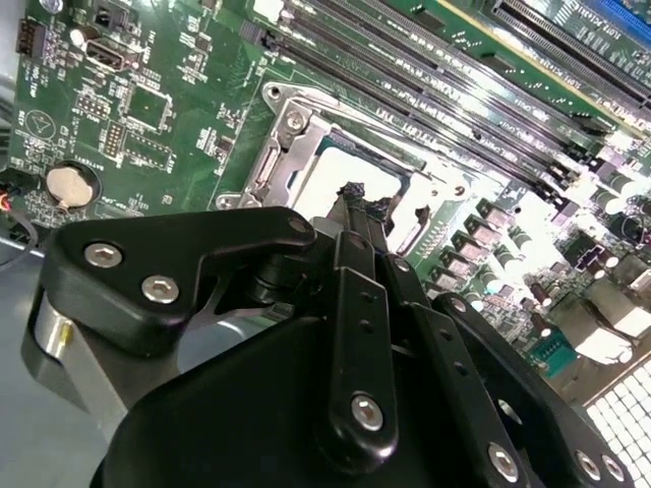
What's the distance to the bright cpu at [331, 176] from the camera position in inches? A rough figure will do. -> ~7 in.
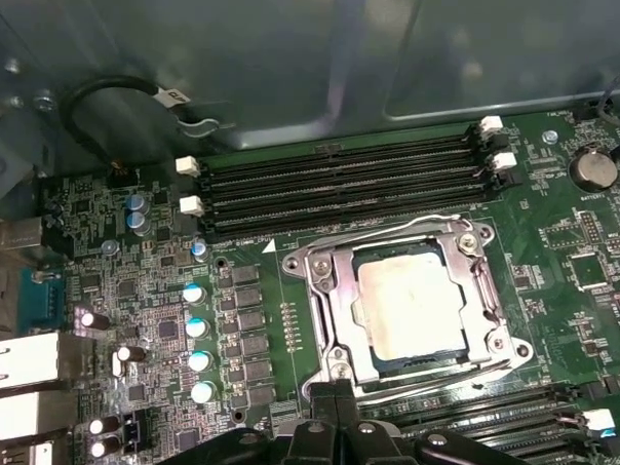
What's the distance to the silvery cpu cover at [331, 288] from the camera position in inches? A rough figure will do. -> ~7 in.
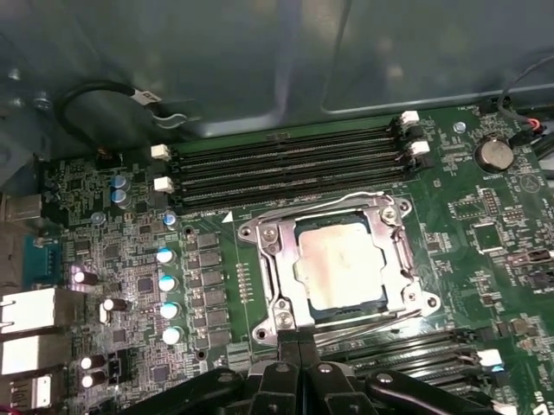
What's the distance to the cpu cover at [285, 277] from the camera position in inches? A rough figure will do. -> ~7 in.
